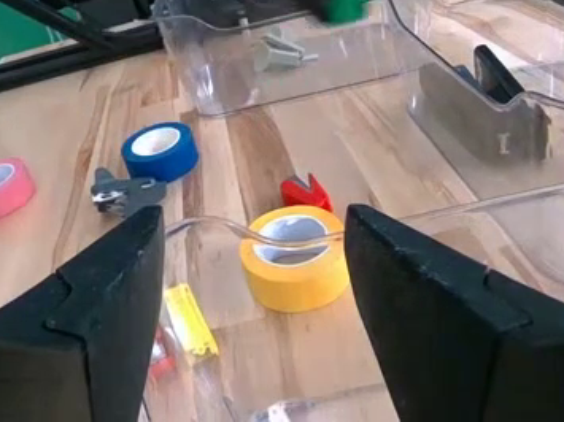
Q: Which would be the incorrect pick if the instruction was 'take the one on the left in this view', the blue roll at (159, 149) or the yellow tape roll at (296, 278)?
A: The yellow tape roll.
Q: With zero at the image's left edge, would a horizontal ruler reading at the yellow tape roll at (296, 278) exceed one at the blue roll at (159, 149)?
A: Yes.
Q: Measuring distance in pixels from the image's bottom edge, which of the yellow tape roll at (296, 278) or the blue roll at (159, 149) is farther?
A: The blue roll.
